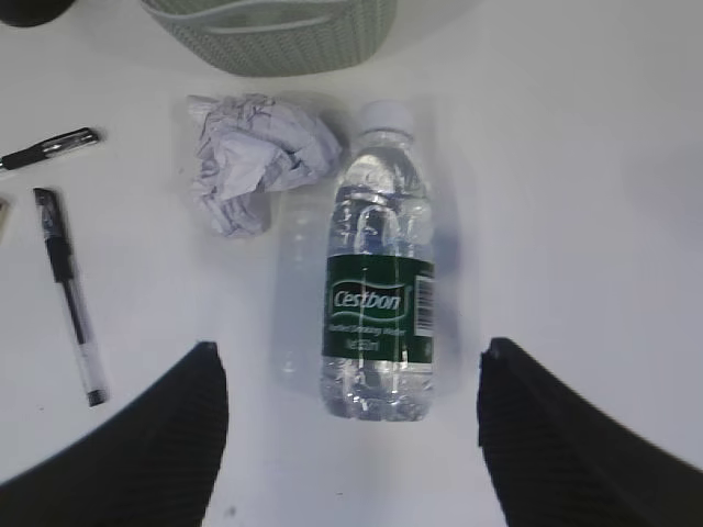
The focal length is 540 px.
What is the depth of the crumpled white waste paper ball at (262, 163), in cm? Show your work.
True span ≈ 8.6 cm
Edge pixels: (198, 167), (339, 159)
Span in the image = √((339 − 198)² + (167 − 159)²) = 141 px
Distance = focal length × true span ÷ span in the image = 540 × 8.6 ÷ 141 = 32.9 cm
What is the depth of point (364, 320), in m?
0.269
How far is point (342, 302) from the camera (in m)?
0.277
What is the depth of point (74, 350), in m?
0.348
